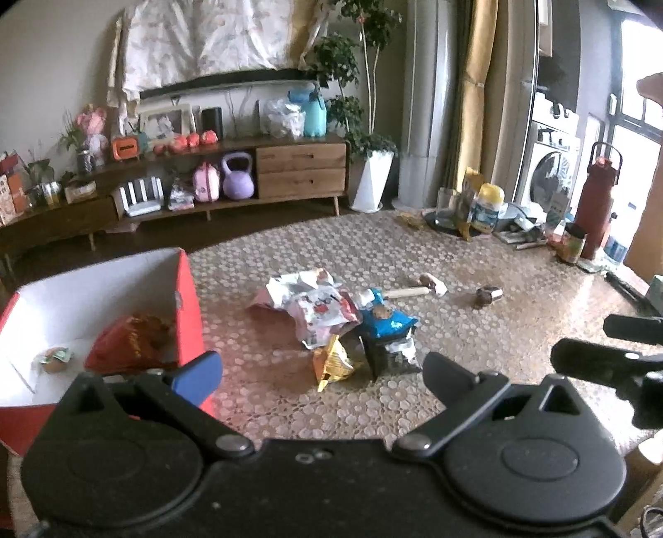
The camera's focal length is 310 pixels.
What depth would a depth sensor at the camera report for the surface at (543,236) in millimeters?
637 mm

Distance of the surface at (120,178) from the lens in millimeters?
1465 mm

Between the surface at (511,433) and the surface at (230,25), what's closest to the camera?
the surface at (511,433)

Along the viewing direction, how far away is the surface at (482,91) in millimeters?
1369 mm

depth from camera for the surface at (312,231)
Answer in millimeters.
629 mm

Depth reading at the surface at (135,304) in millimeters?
365 mm

